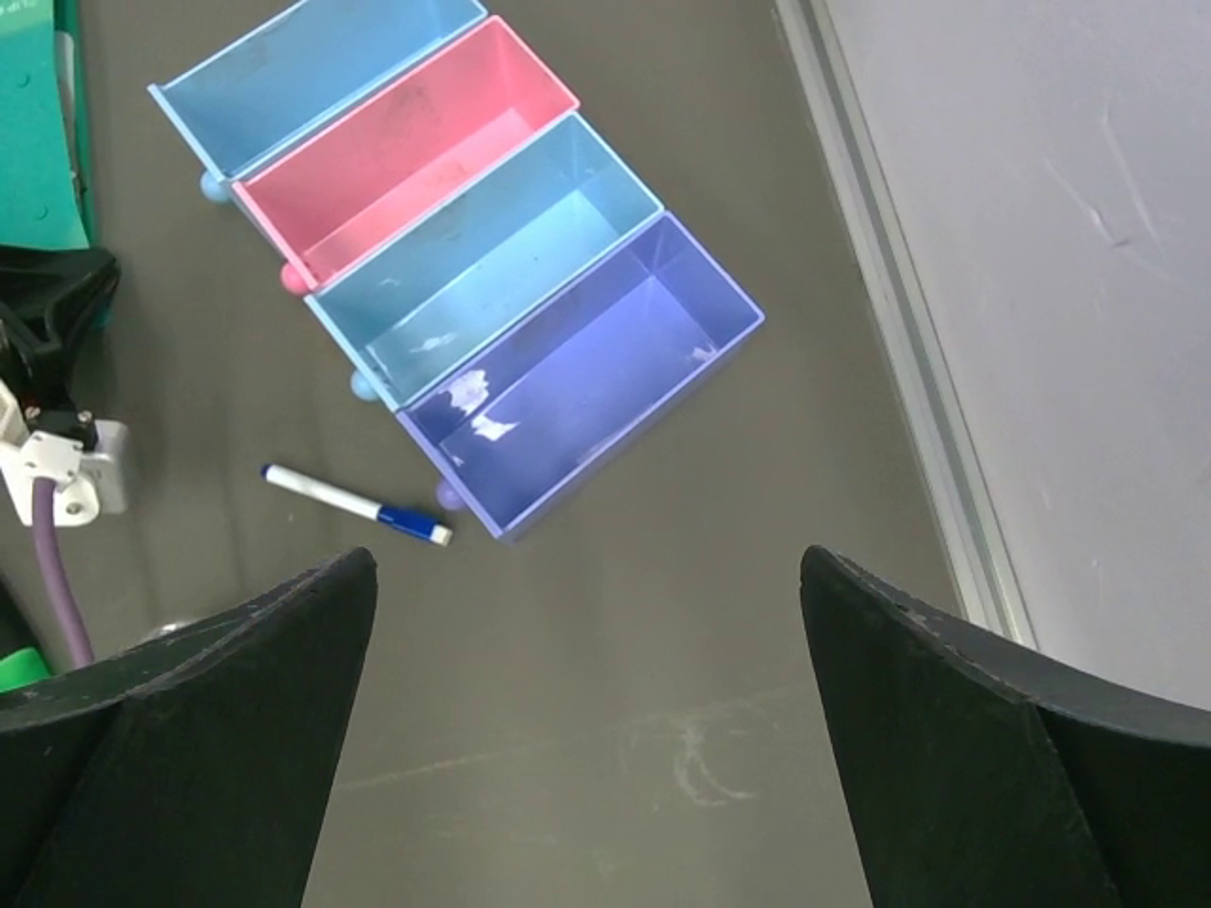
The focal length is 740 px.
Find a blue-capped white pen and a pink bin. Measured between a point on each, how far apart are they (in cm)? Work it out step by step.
Blue-capped white pen: pixel (419, 524), depth ≈ 39.8 cm
Pink bin: pixel (443, 123), depth ≈ 43.2 cm
Offset across the image ≈ 23.2 cm
Depth offset = 43.2 − 39.8 = 3.4 cm
Straight-line distance = √(offset across the image² + depth offset²) = √(23.2² + 3.4²) = 23.4 cm
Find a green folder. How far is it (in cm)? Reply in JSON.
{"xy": [44, 123], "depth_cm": 44.4}
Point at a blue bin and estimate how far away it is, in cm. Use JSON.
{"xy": [451, 282], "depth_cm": 43.3}
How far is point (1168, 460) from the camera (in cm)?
31.7
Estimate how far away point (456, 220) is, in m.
0.39
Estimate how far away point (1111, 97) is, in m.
0.31
